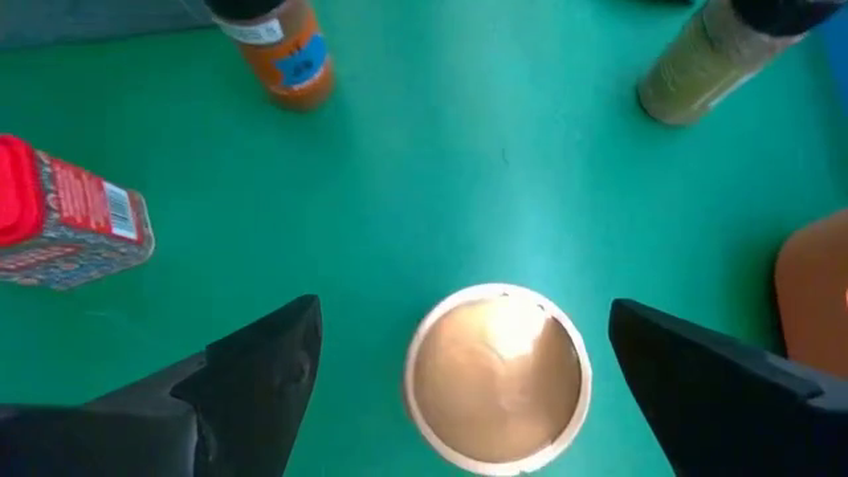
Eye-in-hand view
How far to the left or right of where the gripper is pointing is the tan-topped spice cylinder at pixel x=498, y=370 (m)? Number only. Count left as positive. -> -0.011
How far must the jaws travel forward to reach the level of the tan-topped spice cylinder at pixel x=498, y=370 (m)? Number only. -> 0.018
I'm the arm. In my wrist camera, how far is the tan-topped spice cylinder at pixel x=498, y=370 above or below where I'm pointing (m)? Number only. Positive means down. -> 0.032
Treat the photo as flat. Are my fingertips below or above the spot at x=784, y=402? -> above
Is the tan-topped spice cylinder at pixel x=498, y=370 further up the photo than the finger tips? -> no
